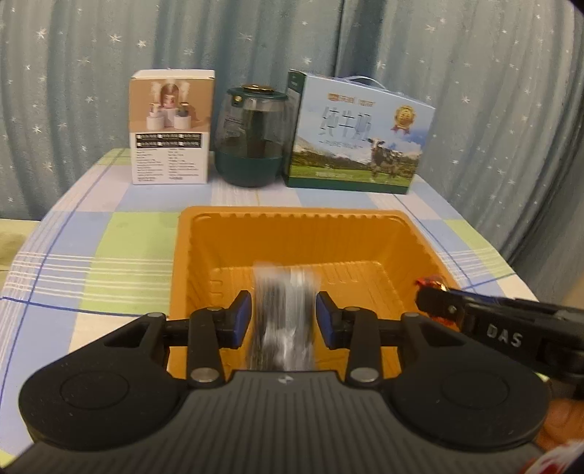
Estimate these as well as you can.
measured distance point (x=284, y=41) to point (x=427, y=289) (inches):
21.8
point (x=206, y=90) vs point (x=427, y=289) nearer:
point (x=427, y=289)
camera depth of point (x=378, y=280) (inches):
12.8
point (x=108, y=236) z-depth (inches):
12.1
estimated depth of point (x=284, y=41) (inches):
18.9
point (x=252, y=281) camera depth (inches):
11.6
